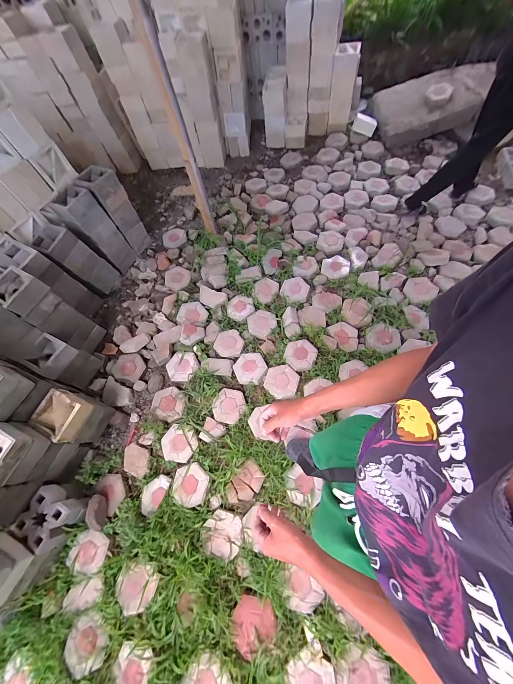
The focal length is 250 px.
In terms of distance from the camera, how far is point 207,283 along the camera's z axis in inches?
75.51

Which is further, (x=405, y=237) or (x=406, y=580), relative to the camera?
(x=405, y=237)

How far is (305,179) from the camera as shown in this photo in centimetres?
226.5

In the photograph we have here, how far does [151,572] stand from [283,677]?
2.147 ft

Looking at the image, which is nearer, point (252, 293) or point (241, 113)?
point (252, 293)

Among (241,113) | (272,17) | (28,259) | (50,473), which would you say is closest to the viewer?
(50,473)

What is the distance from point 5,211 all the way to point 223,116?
1.67 m

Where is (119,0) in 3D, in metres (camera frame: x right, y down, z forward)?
(-0.822, -2.046, 1.520)

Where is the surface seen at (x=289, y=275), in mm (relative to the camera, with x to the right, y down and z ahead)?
(248, -502, 1900)

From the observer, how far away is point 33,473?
46.31 inches

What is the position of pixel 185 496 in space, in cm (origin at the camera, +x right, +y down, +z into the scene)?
(-36.6, 79.6, 130.7)

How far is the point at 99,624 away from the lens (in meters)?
1.10

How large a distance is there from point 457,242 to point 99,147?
9.809 feet

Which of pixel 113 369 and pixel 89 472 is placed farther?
pixel 113 369

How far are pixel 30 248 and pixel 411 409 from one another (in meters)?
1.91

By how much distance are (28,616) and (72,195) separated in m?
2.16

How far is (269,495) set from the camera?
1.28 meters

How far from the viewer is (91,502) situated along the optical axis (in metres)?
1.29

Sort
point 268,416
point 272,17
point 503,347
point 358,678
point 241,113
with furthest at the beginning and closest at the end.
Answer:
point 241,113 > point 272,17 > point 358,678 > point 268,416 > point 503,347

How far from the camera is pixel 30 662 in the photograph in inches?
41.75

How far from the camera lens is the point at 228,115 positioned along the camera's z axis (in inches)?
81.05

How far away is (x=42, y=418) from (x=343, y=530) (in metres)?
1.42

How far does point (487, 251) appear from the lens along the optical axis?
184.6 centimetres
